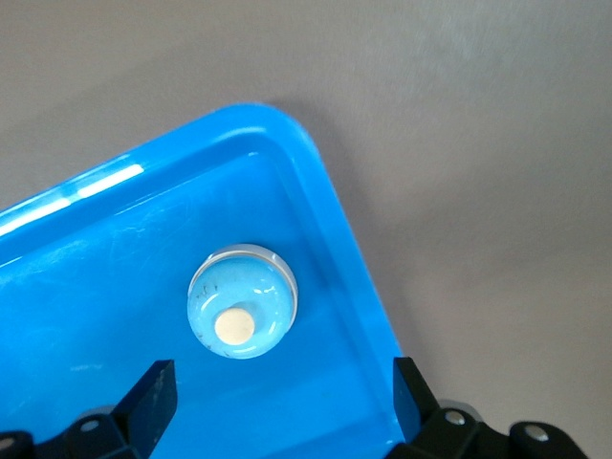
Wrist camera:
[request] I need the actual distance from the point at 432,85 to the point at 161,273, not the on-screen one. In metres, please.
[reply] approx. 0.192 metres
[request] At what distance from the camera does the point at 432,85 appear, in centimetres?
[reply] approx. 20.2 centimetres
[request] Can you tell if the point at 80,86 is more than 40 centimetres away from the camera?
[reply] no
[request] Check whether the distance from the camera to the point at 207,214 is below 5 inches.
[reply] no
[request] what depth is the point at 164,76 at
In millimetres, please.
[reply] approx. 201 millimetres
